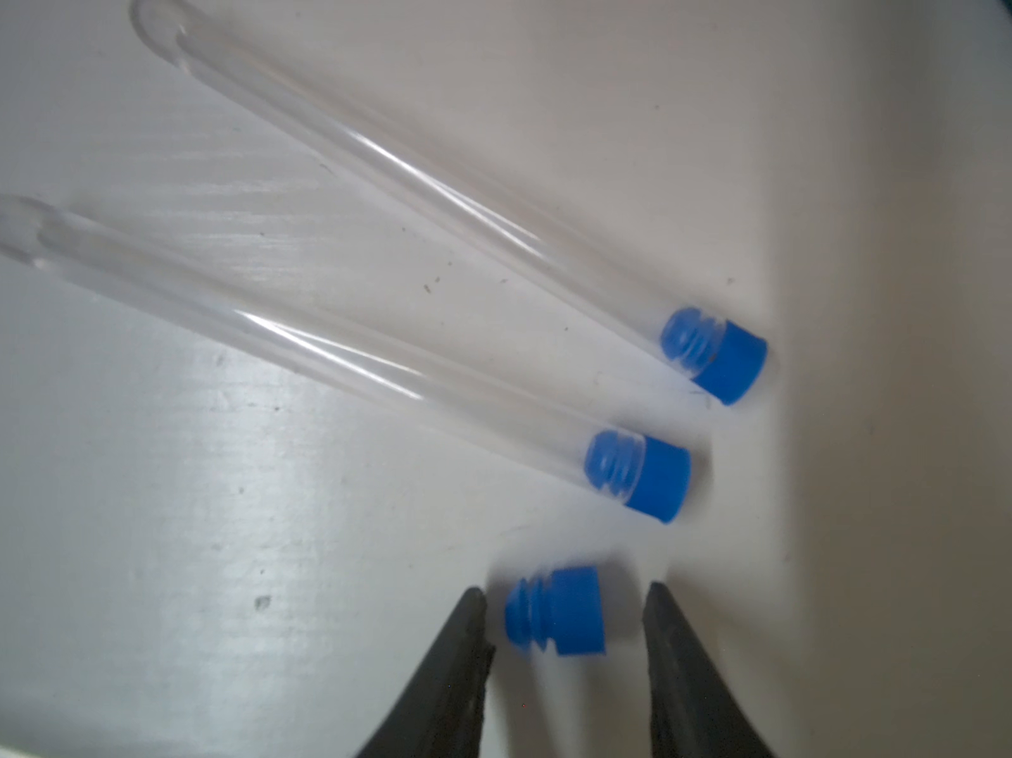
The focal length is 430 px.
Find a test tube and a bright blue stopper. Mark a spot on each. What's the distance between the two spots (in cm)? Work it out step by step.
Test tube: pixel (688, 336), depth: about 9.8 cm
Bright blue stopper: pixel (632, 467), depth: about 9.4 cm
Gap across the image: about 3.1 cm
Depth gap = 9.8 - 9.4 = 0.4 cm
Total distance = sqrt(gap across the image^2 + depth gap^2) = sqrt(3.1^2 + 0.4^2) = 3.1 cm
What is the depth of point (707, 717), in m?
0.062
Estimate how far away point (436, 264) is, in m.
0.105
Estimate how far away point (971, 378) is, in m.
0.115
